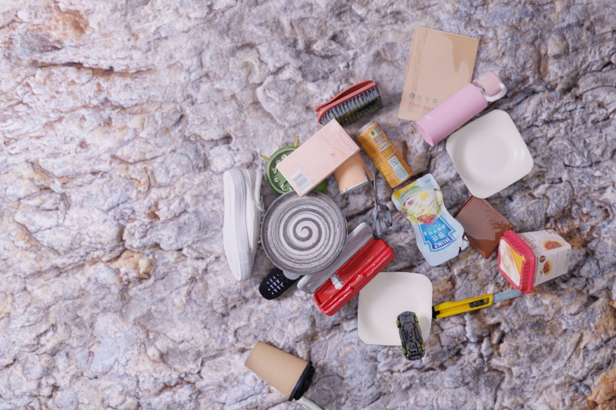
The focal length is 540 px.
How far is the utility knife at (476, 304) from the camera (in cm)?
121.6
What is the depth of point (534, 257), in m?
1.111
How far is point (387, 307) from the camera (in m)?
1.178
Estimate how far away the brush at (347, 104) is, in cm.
116.5
